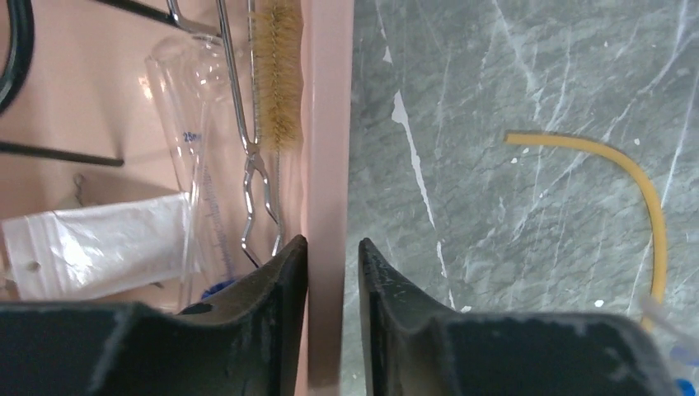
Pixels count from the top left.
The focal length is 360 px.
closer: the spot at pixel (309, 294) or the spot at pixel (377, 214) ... spot at pixel (309, 294)
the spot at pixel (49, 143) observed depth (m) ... 0.227
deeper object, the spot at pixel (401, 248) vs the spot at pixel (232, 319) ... spot at pixel (401, 248)
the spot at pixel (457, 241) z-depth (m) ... 0.268
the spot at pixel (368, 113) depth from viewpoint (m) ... 0.242
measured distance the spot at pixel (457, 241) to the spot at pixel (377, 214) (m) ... 0.066
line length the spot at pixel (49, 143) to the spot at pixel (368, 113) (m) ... 0.209
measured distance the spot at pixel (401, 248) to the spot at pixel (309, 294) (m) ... 0.152
